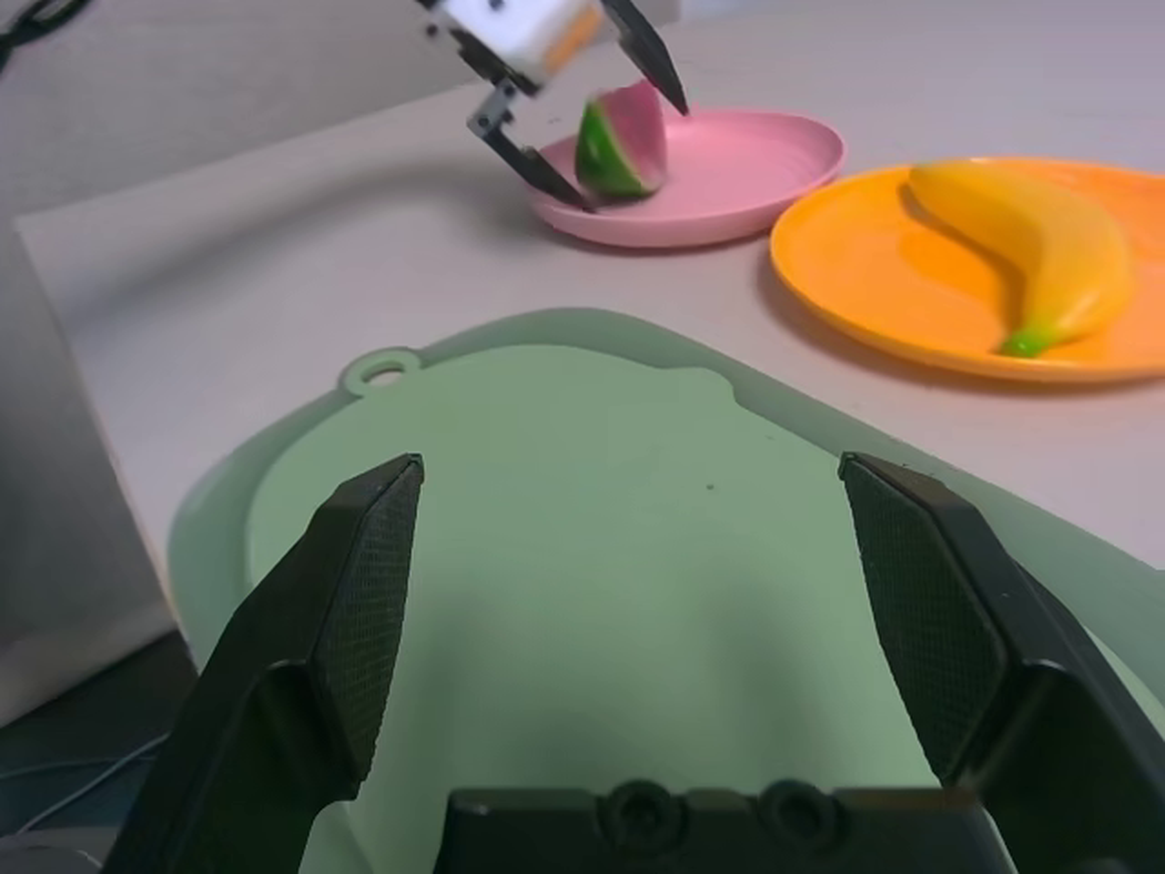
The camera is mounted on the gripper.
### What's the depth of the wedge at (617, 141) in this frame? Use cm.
roughly 40.3 centimetres

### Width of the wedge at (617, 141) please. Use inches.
roughly 2.2 inches

